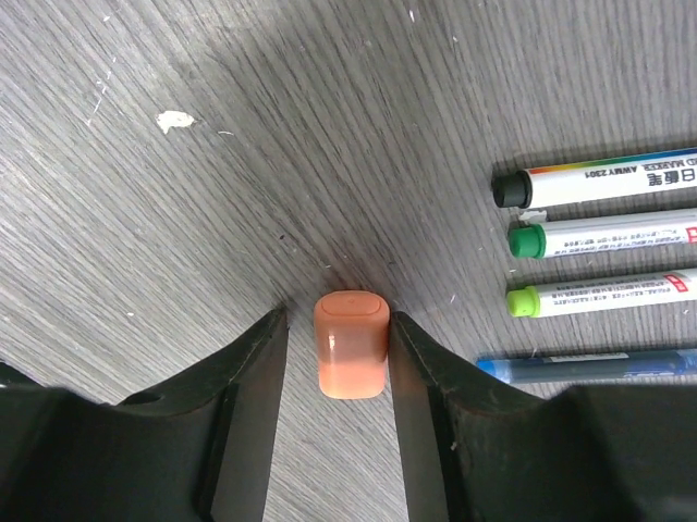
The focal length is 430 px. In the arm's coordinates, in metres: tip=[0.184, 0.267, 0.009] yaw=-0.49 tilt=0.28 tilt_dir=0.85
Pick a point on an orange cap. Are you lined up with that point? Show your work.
Orange cap: at (352, 320)
Where the gripper would land: (336, 317)
Gap right in the image ≈ 0.004 m
Gap up in the image ≈ 0.011 m
Image right, in the arm's axes = (cos(yaw), sin(yaw)) = (cos(-0.49), sin(-0.49)) = (0.882, -0.471)
Image up, in the arm's axes = (-sin(yaw), cos(yaw)) = (0.471, 0.882)
Move = gap right × image right + gap up × image up = 0.004 × (0.882, -0.471) + 0.011 × (0.471, 0.882) = (0.009, 0.008) m
Target = tip + move = (0.184, 0.267) + (0.009, 0.008) = (0.193, 0.275) m
Length of the move = √(0.009² + 0.008²) = 0.012 m
Lined up (within 0.02 m)? 0.012 < 0.02, so yes
